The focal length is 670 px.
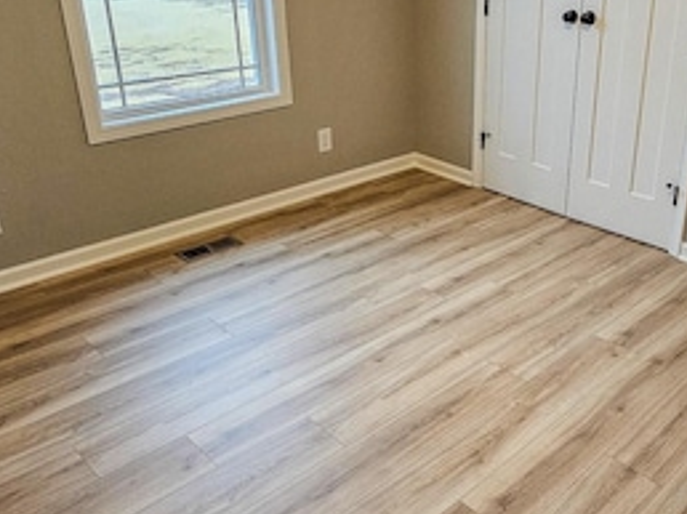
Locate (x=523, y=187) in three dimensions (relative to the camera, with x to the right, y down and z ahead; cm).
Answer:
(104, -40, 365)

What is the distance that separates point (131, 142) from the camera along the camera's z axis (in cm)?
320

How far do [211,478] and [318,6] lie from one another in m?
2.43

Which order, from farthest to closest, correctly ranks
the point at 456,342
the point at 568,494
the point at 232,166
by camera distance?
the point at 232,166, the point at 456,342, the point at 568,494

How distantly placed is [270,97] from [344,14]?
0.62m

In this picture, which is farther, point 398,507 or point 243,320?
point 243,320

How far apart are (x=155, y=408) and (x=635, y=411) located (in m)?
1.53

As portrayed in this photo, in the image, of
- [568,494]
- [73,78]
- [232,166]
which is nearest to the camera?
[568,494]

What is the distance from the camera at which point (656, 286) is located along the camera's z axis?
9.02 ft

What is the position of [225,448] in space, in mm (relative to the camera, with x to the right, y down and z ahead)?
(-318, 554, 2124)

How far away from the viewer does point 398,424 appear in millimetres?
2132

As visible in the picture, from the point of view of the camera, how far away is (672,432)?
77.6 inches

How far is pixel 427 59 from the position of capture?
3.93m

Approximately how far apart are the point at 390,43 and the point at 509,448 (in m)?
2.61

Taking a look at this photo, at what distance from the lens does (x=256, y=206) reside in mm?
3683

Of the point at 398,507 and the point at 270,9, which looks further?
the point at 270,9

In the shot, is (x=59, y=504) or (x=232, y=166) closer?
(x=59, y=504)

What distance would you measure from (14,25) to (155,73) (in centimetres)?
62

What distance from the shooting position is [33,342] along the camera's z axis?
2.72 meters

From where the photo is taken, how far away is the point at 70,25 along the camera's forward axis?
2.86m

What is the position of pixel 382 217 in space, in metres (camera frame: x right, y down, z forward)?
(0.24, -0.22, 3.59)

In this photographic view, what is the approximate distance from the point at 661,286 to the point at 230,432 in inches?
72.7

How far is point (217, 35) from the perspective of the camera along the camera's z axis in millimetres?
3349
